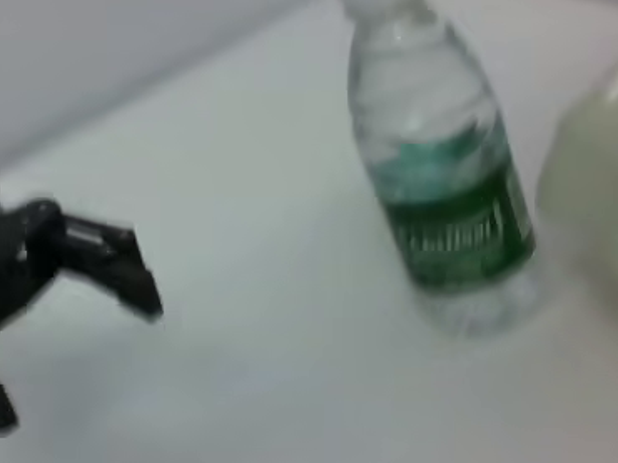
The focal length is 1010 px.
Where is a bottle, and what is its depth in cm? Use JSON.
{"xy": [431, 136], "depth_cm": 40.0}
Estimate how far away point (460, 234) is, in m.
0.421
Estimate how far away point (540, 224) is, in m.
0.504
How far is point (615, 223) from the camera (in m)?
0.436
